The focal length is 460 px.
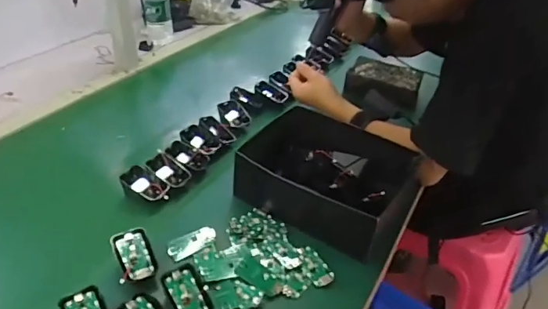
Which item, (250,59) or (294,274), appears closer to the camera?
(294,274)

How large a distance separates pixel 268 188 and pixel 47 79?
683 mm

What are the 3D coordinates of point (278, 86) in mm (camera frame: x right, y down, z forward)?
(9, -149, 1005)

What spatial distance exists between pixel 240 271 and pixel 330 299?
119mm

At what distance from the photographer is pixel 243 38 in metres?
1.419

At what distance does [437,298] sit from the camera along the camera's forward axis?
147.1cm

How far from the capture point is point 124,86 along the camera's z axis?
1.038m

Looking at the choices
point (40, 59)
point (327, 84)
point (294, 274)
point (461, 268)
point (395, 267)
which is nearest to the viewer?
point (294, 274)

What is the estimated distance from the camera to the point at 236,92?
3.157 feet

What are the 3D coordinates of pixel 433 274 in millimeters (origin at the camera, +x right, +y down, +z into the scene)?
(507, 383, 1451)

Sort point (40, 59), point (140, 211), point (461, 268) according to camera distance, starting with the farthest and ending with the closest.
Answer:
point (40, 59) → point (461, 268) → point (140, 211)

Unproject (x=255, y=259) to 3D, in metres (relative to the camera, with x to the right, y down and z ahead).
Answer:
(-0.024, 0.139, 0.607)

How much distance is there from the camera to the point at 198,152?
2.541 feet

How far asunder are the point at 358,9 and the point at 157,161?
1.626 ft

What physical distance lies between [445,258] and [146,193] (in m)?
0.698

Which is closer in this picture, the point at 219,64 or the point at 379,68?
the point at 379,68

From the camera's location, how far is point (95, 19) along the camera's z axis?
3.935 ft

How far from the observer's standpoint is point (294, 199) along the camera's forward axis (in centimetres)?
65.6

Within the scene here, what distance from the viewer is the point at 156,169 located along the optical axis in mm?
731

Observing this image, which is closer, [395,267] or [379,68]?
[379,68]

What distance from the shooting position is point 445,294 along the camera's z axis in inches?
56.19

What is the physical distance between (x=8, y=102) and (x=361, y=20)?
756 mm

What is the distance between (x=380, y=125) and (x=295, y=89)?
22.8 centimetres
